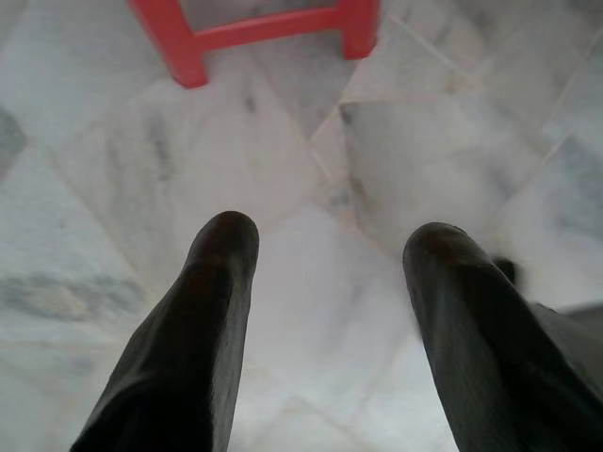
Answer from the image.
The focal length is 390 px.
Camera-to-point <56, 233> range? around 66.6 centimeters
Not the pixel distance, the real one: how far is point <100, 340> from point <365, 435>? around 49.3 centimeters
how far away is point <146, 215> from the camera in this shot around 66.0 centimeters
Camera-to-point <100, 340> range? around 67.5 centimeters
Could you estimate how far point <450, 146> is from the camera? around 63.8 centimeters
